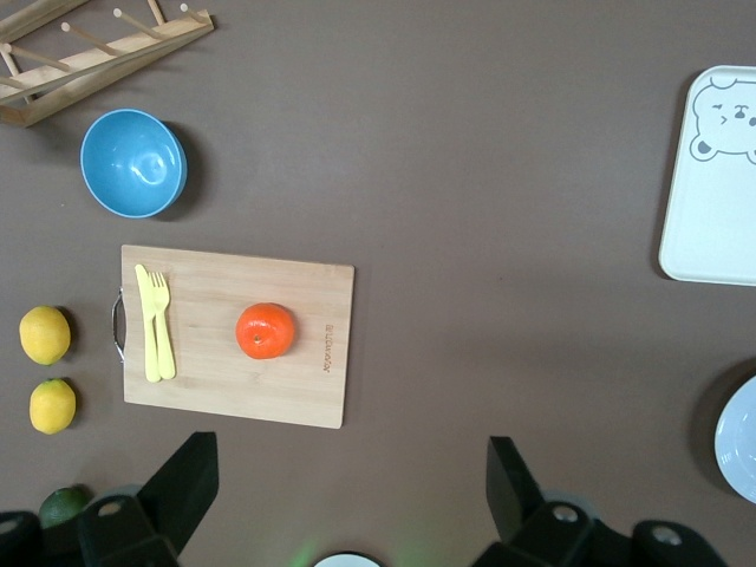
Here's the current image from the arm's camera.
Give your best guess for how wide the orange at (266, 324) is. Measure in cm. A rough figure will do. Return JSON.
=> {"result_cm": 8}
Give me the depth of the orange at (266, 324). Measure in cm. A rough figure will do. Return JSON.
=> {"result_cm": 59}
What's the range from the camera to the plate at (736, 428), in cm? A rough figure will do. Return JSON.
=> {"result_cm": 63}
